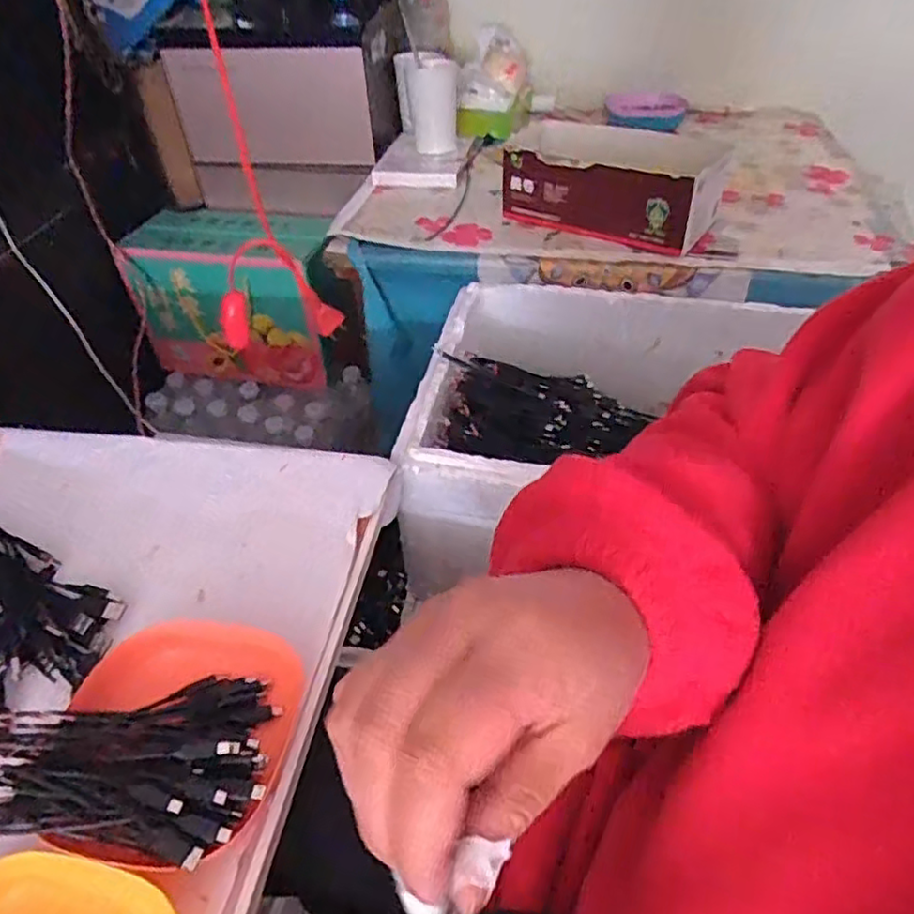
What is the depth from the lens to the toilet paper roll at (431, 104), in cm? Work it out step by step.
Opposite edges: (426, 52), (433, 156)
Physical size parallel to the image plane ≈ 16.6 cm
Apparent size = √((433 − 426)² + (156 − 52)²) = 104 px
Focal length ≈ 660 px
Depth = focal length × physical size ÷ apparent size = 660 × 16.6 ÷ 104 = 105.3 cm
